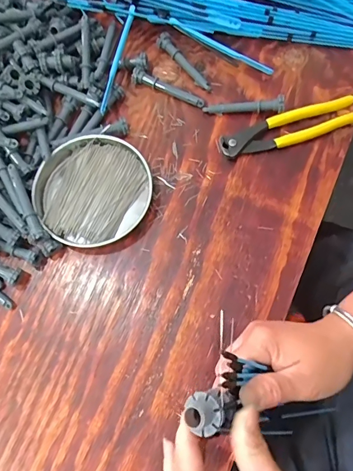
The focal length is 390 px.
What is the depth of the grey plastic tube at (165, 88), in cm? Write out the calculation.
Edges: (131, 73), (205, 102)
Real span ≈ 9.8 cm
Span in the image = √((205 - 131)² + (102 - 73)²) = 79 px
Depth = focal length · real span / span in the image = 390 · 9.8 / 79 = 48.4 cm
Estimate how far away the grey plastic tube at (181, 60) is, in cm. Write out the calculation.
Edges: (160, 33), (208, 91)
Real span ≈ 9.5 cm
Span in the image = √((208 - 160)² + (91 - 33)²) = 75 px
Depth = focal length · real span / span in the image = 390 · 9.5 / 75 = 49.4 cm
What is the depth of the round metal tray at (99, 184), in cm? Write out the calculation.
Edges: (31, 191), (152, 191)
Real span ≈ 13.9 cm
Span in the image = 152 - 31 = 121 px
Depth = focal length · real span / span in the image = 390 · 13.9 / 121 = 44.8 cm
